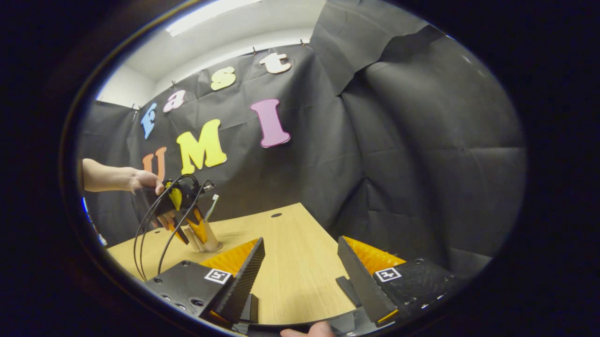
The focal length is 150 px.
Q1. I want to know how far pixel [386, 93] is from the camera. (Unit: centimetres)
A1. Looks like 46.3 cm.

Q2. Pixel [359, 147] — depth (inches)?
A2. I'd say 31.2 in.

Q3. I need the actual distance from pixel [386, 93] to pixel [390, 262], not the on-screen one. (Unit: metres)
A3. Best guess: 0.655 m.

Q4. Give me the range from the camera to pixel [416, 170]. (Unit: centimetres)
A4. It's 46.9 cm away.

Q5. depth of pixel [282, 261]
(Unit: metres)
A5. About 0.292 m.

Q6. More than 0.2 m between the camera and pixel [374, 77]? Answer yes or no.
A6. Yes.

